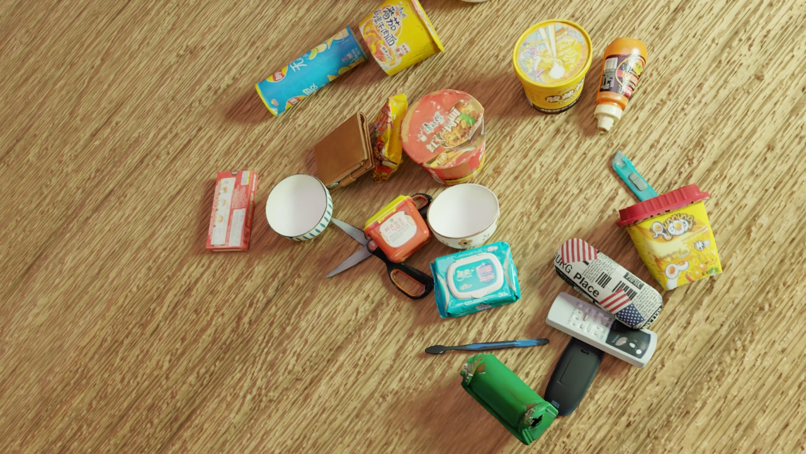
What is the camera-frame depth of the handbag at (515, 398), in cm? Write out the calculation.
Opposite edges: (466, 361), (546, 429)
Physical span across the line of sight ≈ 14.5 cm
Span in the image = √((546 - 466)² + (429 - 361)²) = 105 px
Focal length ≈ 580 px
Distance = focal length · physical span / span in the image = 580 · 14.5 / 105 = 80.1 cm
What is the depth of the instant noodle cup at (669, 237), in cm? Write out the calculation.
Opposite edges: (617, 224), (708, 194)
Physical span across the line of sight ≈ 13.4 cm
Span in the image = √((708 - 617)² + (224 - 194)²) = 96 px
Distance = focal length · physical span / span in the image = 580 · 13.4 / 96 = 81.0 cm
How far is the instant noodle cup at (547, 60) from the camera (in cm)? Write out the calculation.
Opposite edges: (552, 19), (552, 113)
Physical span across the line of sight ≈ 15.1 cm
Span in the image = 113 - 19 = 94 px
Distance = focal length · physical span / span in the image = 580 · 15.1 / 94 = 93.2 cm
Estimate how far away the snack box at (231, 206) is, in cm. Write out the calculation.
Opposite edges: (238, 171), (226, 250)
Physical span across the line of sight ≈ 15.0 cm
Span in the image = √((238 - 226)² + (250 - 171)²) = 80 px
Distance = focal length · physical span / span in the image = 580 · 15.0 / 80 = 108.8 cm
